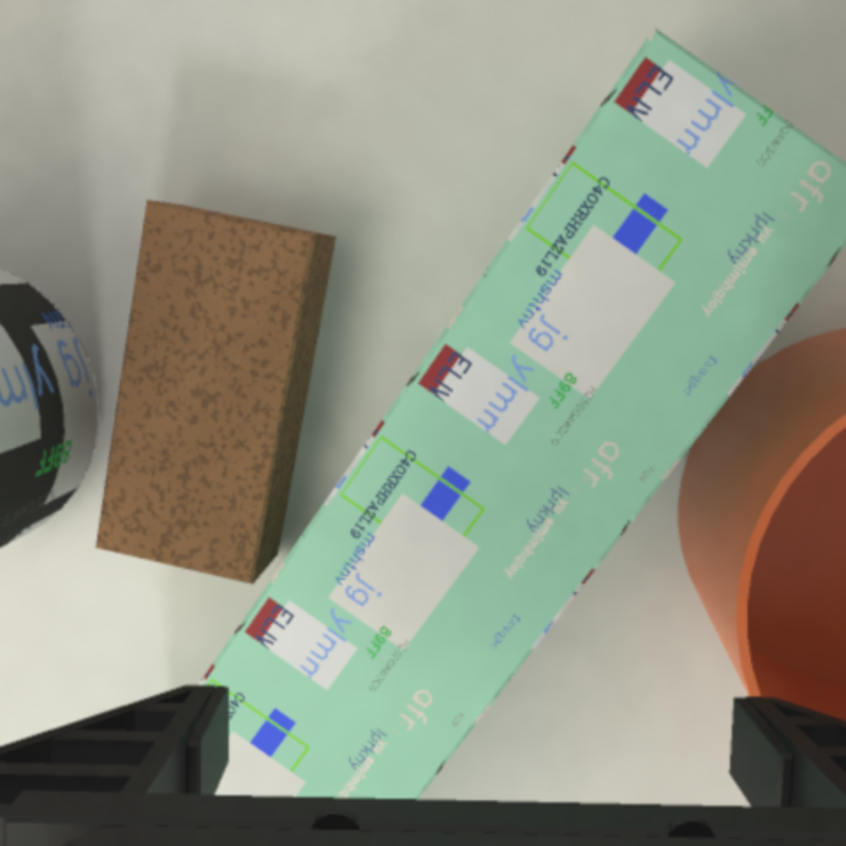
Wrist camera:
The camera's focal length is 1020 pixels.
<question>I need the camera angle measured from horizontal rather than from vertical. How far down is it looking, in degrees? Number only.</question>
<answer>79</answer>
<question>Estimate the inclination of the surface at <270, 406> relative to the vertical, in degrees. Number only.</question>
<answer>89</answer>
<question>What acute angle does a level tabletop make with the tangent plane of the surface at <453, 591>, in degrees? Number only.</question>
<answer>0</answer>
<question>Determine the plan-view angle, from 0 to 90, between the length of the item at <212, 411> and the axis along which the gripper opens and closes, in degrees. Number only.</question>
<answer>80</answer>
